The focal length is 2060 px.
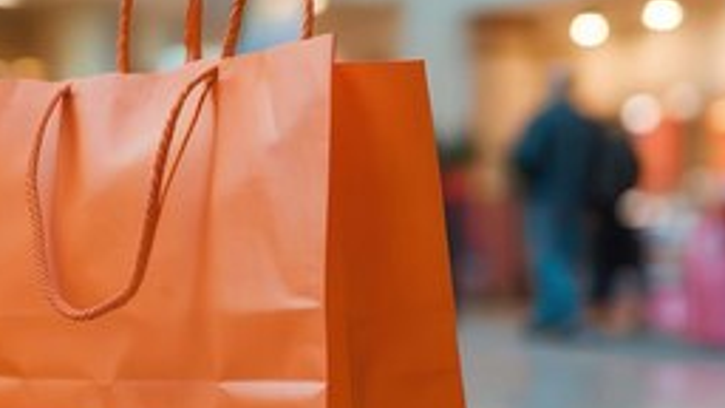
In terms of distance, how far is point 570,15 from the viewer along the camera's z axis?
24.5 m

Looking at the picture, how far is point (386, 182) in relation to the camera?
3.70 metres

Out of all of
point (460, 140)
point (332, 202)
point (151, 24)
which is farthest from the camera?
point (151, 24)

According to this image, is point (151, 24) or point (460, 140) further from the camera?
point (151, 24)

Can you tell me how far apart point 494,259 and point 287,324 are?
2095 centimetres

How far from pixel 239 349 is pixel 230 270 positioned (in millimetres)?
144

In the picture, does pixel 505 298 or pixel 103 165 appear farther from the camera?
pixel 505 298

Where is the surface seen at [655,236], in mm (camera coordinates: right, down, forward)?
(3201, 359, 22440)

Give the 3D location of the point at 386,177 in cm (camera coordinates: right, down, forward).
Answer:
(4, -5, 370)

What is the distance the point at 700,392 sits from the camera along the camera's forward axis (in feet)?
33.1

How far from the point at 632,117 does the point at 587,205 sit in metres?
9.57

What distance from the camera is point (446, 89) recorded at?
25283mm

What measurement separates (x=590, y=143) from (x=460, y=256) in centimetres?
729

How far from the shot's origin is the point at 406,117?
3717 mm

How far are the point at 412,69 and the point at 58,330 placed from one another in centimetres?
81

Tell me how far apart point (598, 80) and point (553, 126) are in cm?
1031

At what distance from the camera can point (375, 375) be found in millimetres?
3606

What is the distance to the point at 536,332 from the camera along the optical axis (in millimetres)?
15564

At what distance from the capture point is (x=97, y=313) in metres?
3.68

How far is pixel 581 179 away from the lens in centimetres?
1541

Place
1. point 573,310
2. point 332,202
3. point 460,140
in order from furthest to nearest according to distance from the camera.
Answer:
point 460,140 > point 573,310 > point 332,202

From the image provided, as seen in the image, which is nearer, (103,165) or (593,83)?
(103,165)

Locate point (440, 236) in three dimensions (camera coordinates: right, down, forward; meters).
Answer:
(0.14, 0.06, 3.74)
